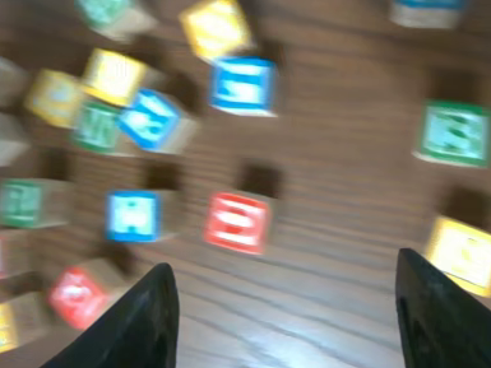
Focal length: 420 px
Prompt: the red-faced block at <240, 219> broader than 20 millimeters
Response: yes

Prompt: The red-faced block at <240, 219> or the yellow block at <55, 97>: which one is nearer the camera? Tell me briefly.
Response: The red-faced block is nearer.

